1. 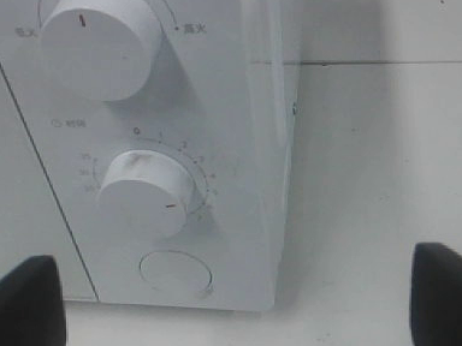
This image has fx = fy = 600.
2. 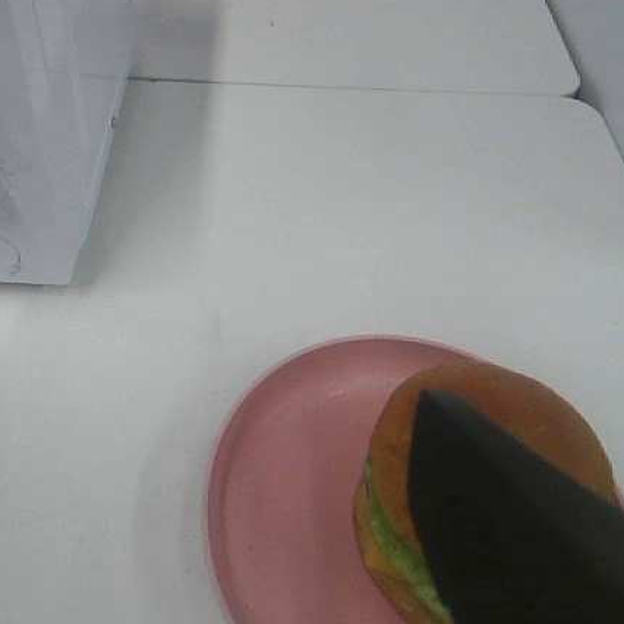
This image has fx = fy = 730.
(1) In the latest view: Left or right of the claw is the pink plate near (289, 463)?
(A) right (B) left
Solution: A
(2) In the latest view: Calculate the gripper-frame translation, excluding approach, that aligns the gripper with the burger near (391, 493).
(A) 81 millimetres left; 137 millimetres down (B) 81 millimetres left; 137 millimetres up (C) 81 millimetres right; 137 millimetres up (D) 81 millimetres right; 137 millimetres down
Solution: D
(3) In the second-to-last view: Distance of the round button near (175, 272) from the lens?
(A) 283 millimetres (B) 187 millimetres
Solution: A
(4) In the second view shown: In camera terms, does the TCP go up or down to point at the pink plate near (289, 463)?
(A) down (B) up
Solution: A
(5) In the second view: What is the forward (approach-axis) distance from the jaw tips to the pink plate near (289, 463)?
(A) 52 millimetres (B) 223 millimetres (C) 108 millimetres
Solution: B
